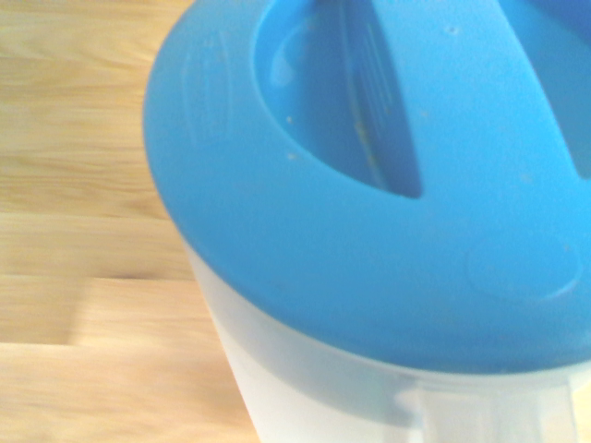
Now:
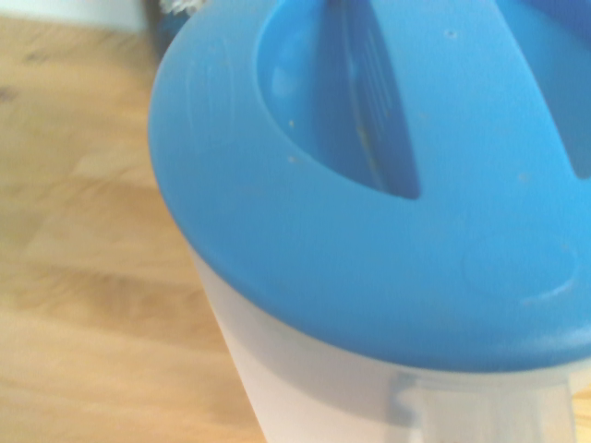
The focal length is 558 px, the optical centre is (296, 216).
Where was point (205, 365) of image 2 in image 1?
[42, 216]
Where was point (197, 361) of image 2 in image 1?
[33, 214]
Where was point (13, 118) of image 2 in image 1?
out of view
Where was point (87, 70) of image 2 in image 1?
out of view
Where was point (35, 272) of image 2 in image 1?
out of view
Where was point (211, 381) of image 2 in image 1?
[48, 230]
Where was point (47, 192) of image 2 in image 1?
out of view
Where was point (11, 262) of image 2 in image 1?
out of view
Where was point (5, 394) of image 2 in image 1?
out of view
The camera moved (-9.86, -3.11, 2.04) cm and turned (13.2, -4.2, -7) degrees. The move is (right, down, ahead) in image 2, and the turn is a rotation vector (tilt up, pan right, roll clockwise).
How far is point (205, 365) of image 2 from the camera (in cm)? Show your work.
In image 1: (42, 216)
Lens distortion: small
Corrected for the turn = (42, 216) rotated by (-13.2, 4.2, 7) degrees = (79, 316)
Parallax in x = 79 - 205 = -126 px
Pixels from centre = 79 - 296 = -217 px
Depth = (focal length * move right - pixels from centre * move ahead) / parallax = (558 * (-9.86) - (-217) * 2.04) / (-126) = (-5501.88 - (-442.68)) / (-126) = -5059.2 / (-126) = 40.2 cm
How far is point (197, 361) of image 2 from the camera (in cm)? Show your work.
In image 1: (33, 214)
Lens distortion: small
Corrected for the turn = (33, 214) rotated by (-13.2, 4.2, 7) degrees = (71, 313)
Parallax in x = 71 - 197 = -126 px
Pixels from centre = 71 - 296 = -225 px
Depth = (focal length * move right - pixels from centre * move ahead) / parallax = (558 * (-9.86) - (-225) * 2.04) / (-126) = (-5501.88 - (-459)) / (-126) = -5042.88 / (-126) = 40.0 cm
